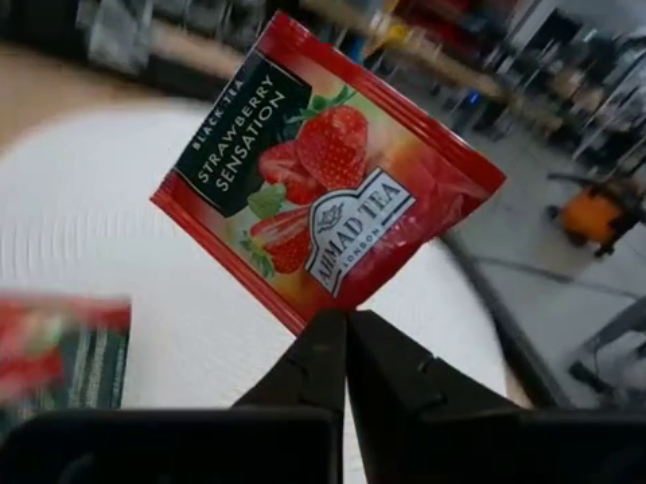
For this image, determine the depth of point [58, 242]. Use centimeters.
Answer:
22.2 centimeters from the camera.
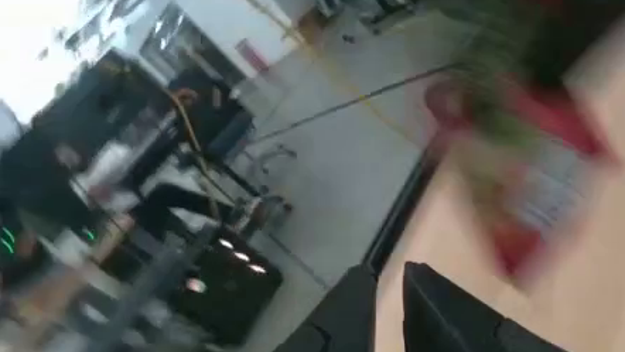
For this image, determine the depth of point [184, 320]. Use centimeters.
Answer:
247.6 centimeters from the camera.
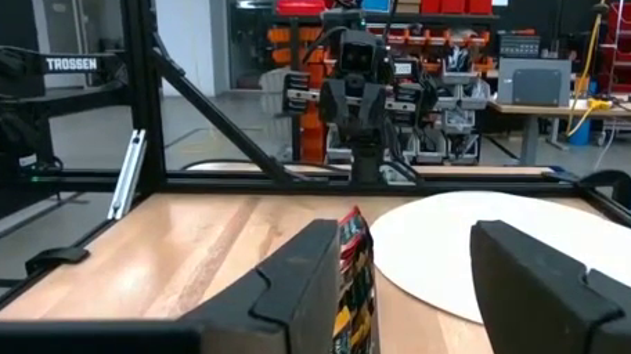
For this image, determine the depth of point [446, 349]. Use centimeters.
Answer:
38.0 centimeters from the camera.
